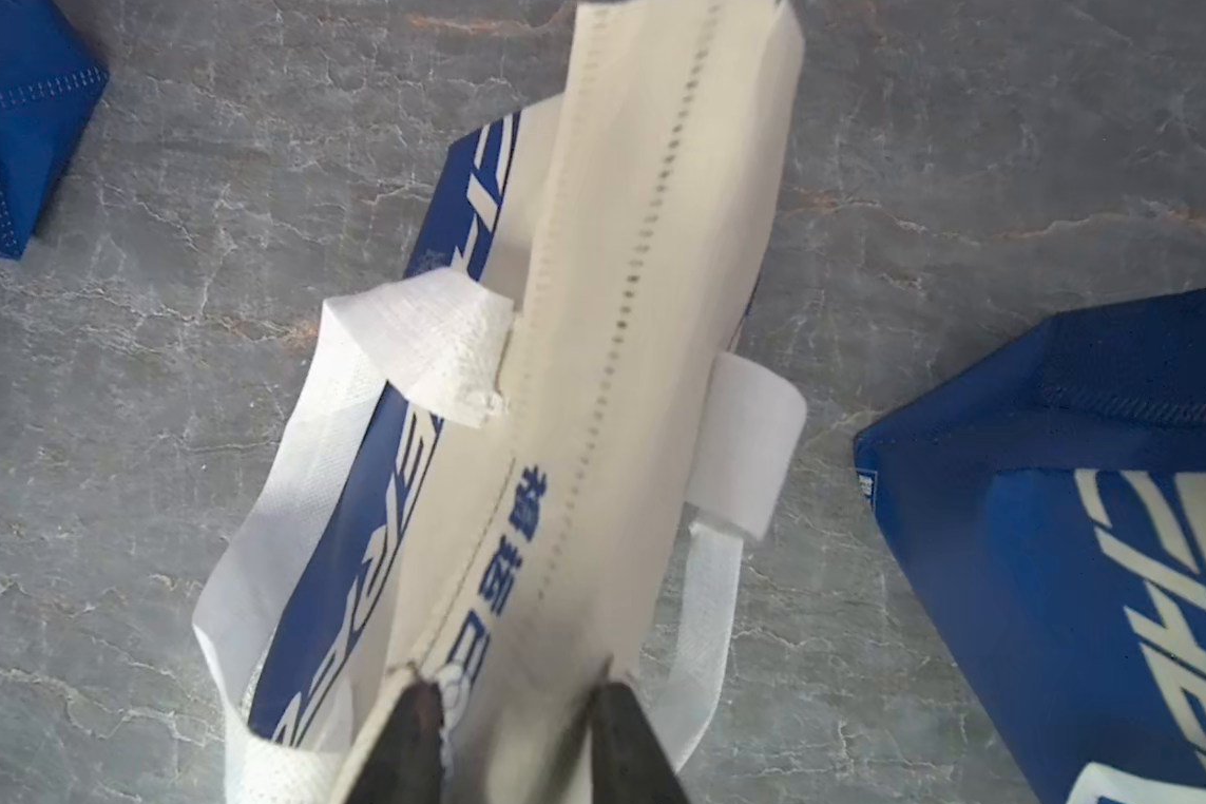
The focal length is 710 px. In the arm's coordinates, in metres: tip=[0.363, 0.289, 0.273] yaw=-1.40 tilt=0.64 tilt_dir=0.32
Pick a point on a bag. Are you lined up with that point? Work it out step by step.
Bag: pixel (1195, 510)
Going straight down, the gripper lands at: (513, 732)
Error right in the picture ≈ 0.145 m
Error up in the picture ≈ 0.024 m
Picture right, in the arm's axes = (cos(yaw), sin(yaw)) = (cos(-1.40), sin(-1.40)) = (0.170, -0.985)
Picture up, in the arm's axes = (-sin(yaw), cos(yaw)) = (0.985, 0.170)
Move = error right × picture right + error up × picture up = 0.145 × (0.170, -0.985) + 0.024 × (0.985, 0.170) = (0.048, -0.139) m
New position = tip + move = (0.363, 0.289) + (0.048, -0.139) = (0.411, 0.150) m
Distance to move = √(0.048² + (-0.139)²) = 0.147 m
Lined up (within 0.02 m)? 0.147 ≥ 0.02, so no
